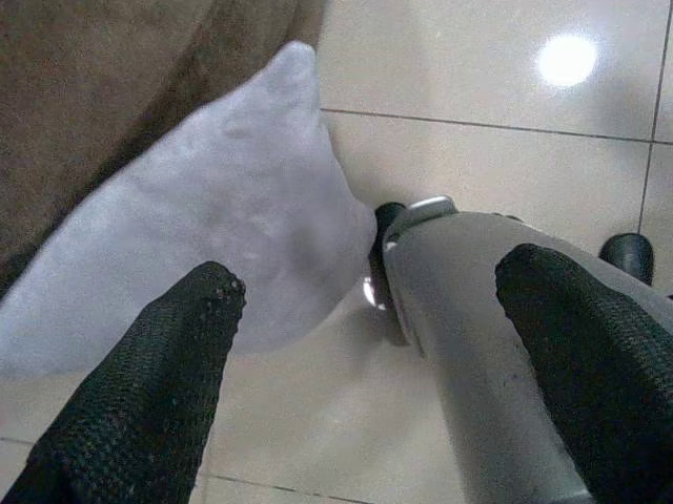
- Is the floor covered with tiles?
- Yes, the floor is covered with pale tiles.
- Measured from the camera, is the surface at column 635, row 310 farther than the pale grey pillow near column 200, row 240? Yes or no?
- no
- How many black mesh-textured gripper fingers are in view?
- There are two black mesh-textured gripper fingers in view.
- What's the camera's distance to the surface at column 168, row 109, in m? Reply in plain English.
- Estimated at 0.297 m.
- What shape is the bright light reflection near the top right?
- Roughly round.
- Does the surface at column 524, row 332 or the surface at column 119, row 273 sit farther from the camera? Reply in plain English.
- The surface at column 119, row 273, it's more distant.
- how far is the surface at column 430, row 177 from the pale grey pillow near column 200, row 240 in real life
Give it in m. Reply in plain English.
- Best guess: 0.428 m.
